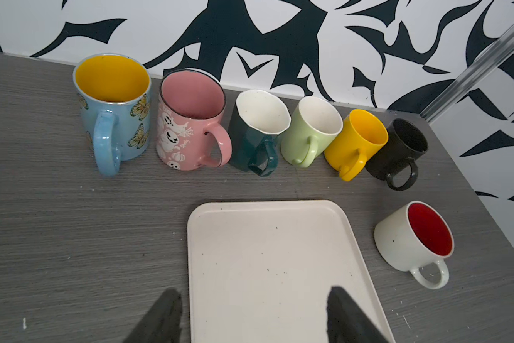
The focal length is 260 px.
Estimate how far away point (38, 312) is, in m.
0.263
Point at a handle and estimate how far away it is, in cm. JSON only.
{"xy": [107, 152], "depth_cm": 29.1}
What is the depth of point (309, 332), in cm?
33.3
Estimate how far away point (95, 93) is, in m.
0.338
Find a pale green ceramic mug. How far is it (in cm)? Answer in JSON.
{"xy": [305, 136], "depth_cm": 42.0}
